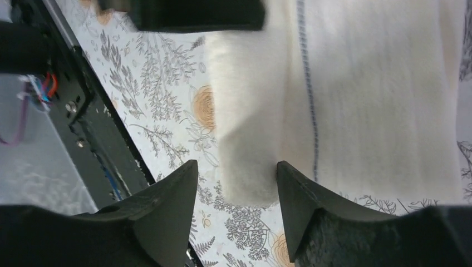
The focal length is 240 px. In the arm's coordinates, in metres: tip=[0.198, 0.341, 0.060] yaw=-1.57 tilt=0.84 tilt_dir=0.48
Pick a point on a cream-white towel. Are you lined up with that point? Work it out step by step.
Cream-white towel: at (335, 83)
Spot straight below the gripper: (247, 159)
Error right in the image ≈ 0.049 m
Error up in the image ≈ 0.051 m
Image right, in the arm's axes = (cos(yaw), sin(yaw)) = (cos(-1.57), sin(-1.57)) = (0.001, -1.000)
Image up, in the arm's axes = (-sin(yaw), cos(yaw)) = (1.000, 0.001)
Move = error right · image right + error up · image up = 0.049 · (0.001, -1.000) + 0.051 · (1.000, 0.001) = (0.051, -0.049) m
New position = tip + move = (0.198, 0.341) + (0.051, -0.049) = (0.249, 0.292) m
Length of the move = √(0.051² + (-0.049)²) = 0.071 m
Lined up (within 0.02 m)? 0.071 ≥ 0.02, so no
